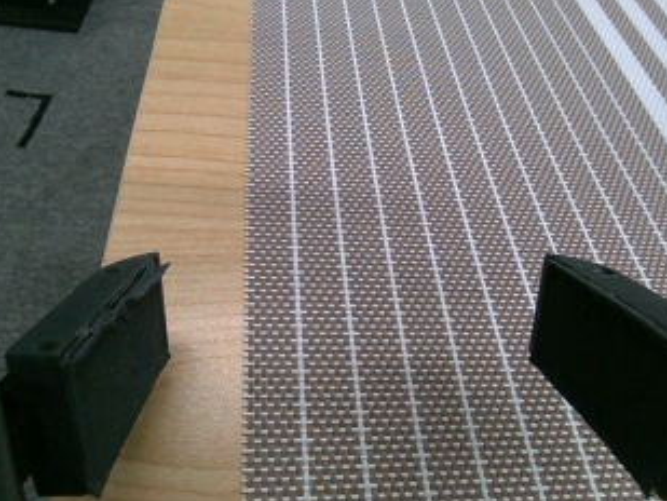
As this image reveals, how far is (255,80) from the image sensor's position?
0.521ft

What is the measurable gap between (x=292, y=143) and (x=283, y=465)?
0.303ft

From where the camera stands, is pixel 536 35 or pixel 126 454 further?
pixel 536 35

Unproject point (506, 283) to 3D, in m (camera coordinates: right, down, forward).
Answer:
(0.047, 0.009, 0.131)

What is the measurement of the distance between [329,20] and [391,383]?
144 millimetres

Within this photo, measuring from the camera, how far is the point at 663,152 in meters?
0.174

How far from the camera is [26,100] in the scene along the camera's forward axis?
3.073 ft

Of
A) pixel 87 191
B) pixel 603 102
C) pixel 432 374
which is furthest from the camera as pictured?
pixel 87 191

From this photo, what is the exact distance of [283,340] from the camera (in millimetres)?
112

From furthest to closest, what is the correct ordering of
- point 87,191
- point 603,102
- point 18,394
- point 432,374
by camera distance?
point 87,191, point 603,102, point 432,374, point 18,394

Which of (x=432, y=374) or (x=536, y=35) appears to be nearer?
(x=432, y=374)

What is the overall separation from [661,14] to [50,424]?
11.54 inches

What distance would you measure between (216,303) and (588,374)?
0.079m

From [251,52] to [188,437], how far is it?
0.131 metres

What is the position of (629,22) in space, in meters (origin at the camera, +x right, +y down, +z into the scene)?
(0.136, -0.105, 0.222)

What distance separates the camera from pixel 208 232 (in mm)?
124

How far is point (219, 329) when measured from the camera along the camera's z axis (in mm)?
110

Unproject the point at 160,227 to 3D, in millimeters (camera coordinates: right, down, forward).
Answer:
(-46, -6, 122)

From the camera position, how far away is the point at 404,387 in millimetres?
110

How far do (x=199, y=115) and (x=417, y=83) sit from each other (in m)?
0.079

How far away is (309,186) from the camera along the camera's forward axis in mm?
138

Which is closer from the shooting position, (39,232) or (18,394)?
(18,394)

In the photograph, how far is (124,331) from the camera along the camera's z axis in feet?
0.238
